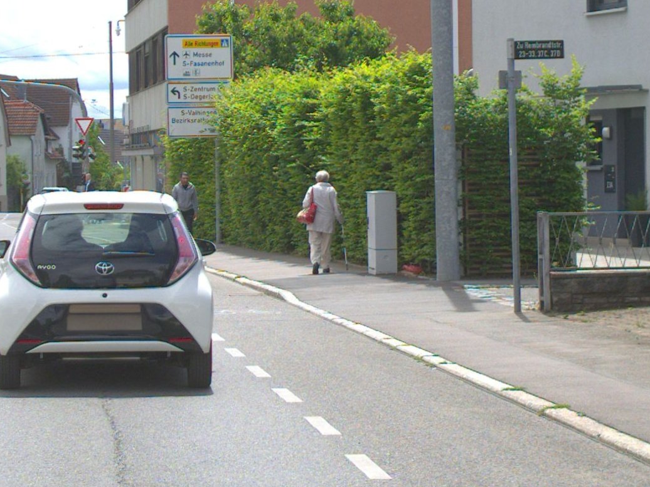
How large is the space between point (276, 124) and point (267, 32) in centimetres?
1177

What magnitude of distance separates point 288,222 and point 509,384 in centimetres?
2541

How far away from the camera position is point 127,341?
1505 cm

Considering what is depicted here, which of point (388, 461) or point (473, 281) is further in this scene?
point (473, 281)

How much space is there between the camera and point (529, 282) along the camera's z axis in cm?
2880

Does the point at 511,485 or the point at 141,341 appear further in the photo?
the point at 141,341

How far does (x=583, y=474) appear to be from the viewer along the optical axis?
1144 cm

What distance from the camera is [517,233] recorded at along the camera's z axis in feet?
95.6

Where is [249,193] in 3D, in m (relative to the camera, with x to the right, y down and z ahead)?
(-1.58, -1.04, 44.95)

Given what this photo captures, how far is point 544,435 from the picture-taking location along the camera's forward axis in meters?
13.3

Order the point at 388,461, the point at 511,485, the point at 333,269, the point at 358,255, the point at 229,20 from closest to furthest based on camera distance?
the point at 511,485 < the point at 388,461 < the point at 333,269 < the point at 358,255 < the point at 229,20

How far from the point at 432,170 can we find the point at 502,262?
5.23 feet

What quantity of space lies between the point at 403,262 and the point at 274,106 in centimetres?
1079

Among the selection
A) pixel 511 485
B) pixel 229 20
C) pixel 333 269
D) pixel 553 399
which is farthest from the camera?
pixel 229 20

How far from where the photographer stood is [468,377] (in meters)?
17.1

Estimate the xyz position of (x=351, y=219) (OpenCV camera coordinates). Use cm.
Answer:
(39, -37, 3265)

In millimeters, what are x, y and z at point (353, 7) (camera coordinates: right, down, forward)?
(696, -5770, 52923)

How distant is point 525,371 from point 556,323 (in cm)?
534

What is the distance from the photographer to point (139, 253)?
50.6ft

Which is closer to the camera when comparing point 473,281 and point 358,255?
point 473,281

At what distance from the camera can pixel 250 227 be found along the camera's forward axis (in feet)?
152

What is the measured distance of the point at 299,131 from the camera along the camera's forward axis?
38.6 meters

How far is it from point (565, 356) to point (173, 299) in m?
4.45
